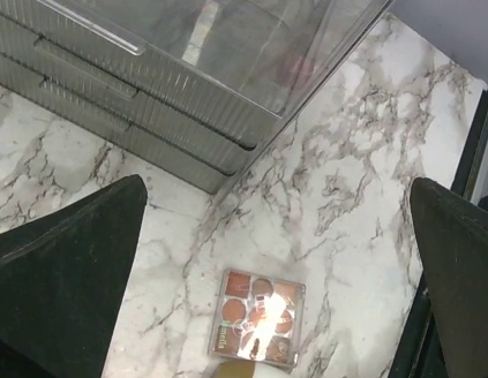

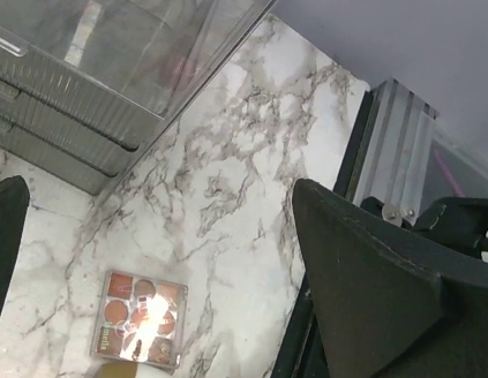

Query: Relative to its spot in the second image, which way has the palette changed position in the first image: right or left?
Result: right
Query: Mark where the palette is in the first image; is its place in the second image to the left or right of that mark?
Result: left
